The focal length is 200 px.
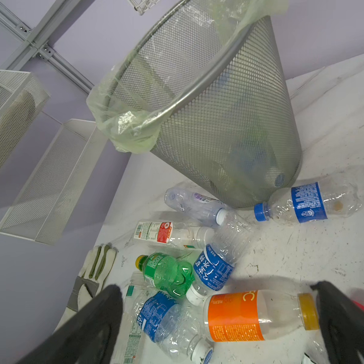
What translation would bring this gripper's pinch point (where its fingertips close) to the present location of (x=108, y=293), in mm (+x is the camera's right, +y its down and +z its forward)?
(-45, -4, 0)

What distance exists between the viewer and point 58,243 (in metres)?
0.690

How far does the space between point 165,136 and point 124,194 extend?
22.01 inches

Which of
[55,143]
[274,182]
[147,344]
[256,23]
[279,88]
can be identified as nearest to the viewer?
[256,23]

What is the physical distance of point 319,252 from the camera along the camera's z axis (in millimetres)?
292

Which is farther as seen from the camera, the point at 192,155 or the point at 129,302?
the point at 129,302

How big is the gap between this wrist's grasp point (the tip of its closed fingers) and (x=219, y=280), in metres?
0.271

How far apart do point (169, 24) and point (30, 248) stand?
64.1 cm

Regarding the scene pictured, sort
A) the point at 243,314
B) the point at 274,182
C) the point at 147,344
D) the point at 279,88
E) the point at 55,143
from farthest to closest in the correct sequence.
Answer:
1. the point at 55,143
2. the point at 147,344
3. the point at 274,182
4. the point at 243,314
5. the point at 279,88

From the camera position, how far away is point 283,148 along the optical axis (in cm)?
29.8

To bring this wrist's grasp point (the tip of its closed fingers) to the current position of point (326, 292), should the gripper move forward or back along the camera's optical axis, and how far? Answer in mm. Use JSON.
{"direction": "back", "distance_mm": 18}

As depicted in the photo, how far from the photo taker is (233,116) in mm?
221

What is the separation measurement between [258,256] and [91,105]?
34.6cm

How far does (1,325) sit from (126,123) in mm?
664

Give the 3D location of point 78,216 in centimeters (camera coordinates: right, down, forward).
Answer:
(-32.4, 10.5, 73.3)

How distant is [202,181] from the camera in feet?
1.054

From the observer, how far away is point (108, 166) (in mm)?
807

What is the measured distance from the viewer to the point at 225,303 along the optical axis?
11.80 inches

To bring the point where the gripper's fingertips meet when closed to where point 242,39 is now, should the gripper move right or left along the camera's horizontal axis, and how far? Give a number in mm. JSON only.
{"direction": "right", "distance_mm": 38}

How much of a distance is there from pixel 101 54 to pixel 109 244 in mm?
534

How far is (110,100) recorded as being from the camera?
33.7 cm

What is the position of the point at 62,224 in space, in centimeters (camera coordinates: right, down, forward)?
(-29.5, 9.9, 58.1)

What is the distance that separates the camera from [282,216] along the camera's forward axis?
0.310m

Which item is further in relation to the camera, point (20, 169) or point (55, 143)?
point (55, 143)

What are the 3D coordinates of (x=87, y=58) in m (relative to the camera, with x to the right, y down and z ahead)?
(-0.281, -0.358, 0.678)

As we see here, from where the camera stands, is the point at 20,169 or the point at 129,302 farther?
the point at 20,169

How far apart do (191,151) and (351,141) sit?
0.307 m
